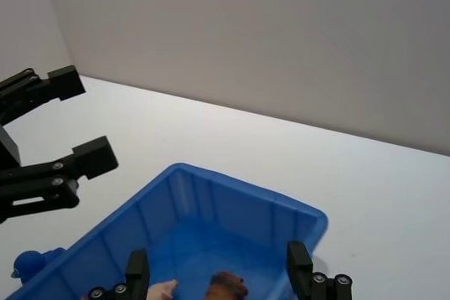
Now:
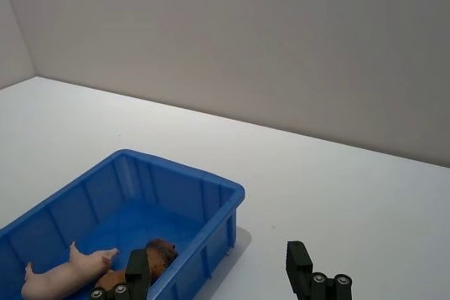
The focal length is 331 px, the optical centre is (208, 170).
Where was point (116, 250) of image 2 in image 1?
[175, 282]
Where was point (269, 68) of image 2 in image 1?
[337, 64]
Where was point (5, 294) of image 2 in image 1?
out of view
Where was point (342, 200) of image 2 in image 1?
[435, 224]
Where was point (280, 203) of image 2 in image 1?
[358, 225]
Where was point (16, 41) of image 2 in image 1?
[58, 40]
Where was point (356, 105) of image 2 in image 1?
[447, 106]
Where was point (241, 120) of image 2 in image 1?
[300, 122]
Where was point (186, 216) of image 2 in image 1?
[250, 240]
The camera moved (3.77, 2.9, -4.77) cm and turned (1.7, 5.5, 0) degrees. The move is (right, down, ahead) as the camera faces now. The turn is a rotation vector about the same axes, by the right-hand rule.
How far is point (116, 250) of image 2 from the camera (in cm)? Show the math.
Same point in image 1: (175, 282)
Lens distortion: small
Corrected for the turn = (175, 282) rotated by (-1.7, -5.5, 0) degrees = (142, 295)
Parallax in y = 295 - 250 = 45 px
Pixels from centre = 295 - 170 = 125 px
Depth = (focal length * move down - pixels from centre * move ahead) / parallax = (331 * 2.9 - 125 * (-4.77)) / 45 = (959.9 - (-596.25)) / 45 = 1556.15 / 45 = 34.6 cm
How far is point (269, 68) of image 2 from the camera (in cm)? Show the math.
Same point in image 1: (337, 64)
Lens distortion: small
Corrected for the turn = (337, 64) rotated by (-1.7, -5.5, 0) degrees = (301, 78)
Parallax in x = 301 - 269 = 32 px
Pixels from centre = 301 - 208 = 93 px
Depth = (focal length * move right - pixels from centre * move ahead) / parallax = (331 * 3.77 - 93 * (-4.77)) / 32 = (1247.87 - (-443.61)) / 32 = 1691.48 / 32 = 52.9 cm
